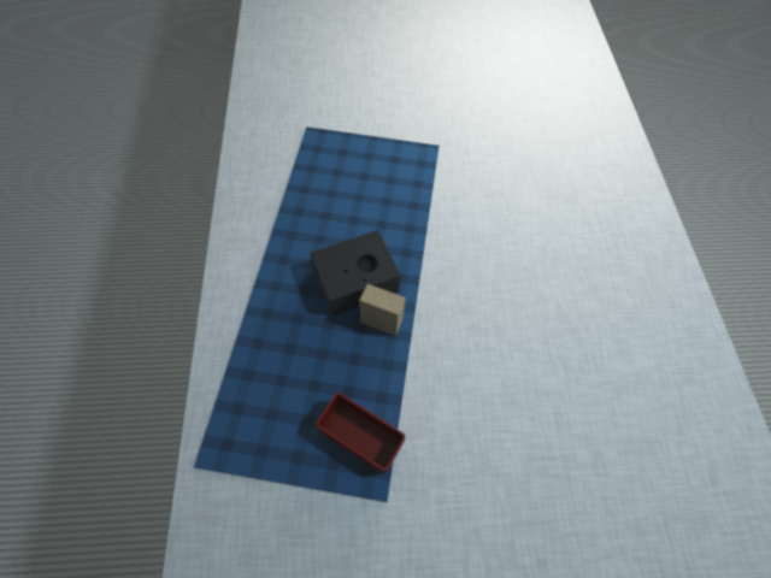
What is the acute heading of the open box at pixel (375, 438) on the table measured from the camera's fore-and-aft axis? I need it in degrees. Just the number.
61
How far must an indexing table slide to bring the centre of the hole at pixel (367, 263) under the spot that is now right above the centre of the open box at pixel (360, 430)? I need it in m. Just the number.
0.202
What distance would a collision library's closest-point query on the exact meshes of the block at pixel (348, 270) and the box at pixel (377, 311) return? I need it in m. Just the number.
0.005
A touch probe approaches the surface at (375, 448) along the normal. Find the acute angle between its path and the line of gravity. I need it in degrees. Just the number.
0
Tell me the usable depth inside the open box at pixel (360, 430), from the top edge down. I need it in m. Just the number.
0.034
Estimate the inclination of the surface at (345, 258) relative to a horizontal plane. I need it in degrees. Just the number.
0
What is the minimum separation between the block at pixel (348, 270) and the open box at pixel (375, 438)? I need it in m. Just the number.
0.109
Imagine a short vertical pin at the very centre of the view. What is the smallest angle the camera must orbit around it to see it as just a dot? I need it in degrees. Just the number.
27
